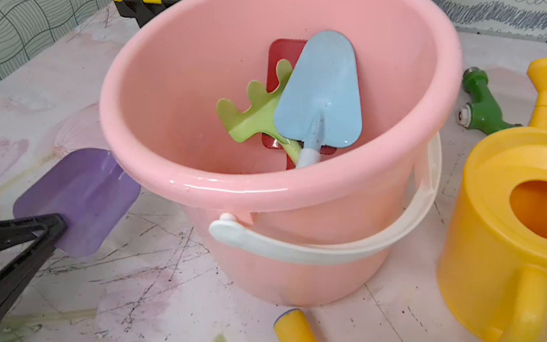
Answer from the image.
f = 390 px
the surface at (216, 114) camera depth: 34 cm.
further back: the surface at (463, 300) or the surface at (228, 71): The surface at (228, 71).
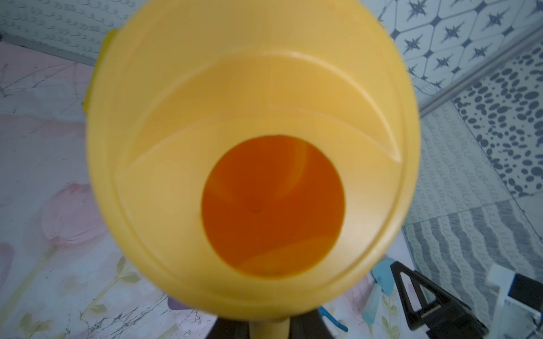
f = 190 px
the surface at (70, 142) camera depth: 38 cm.
further back: the surface at (424, 198) or the surface at (383, 317): The surface at (424, 198).
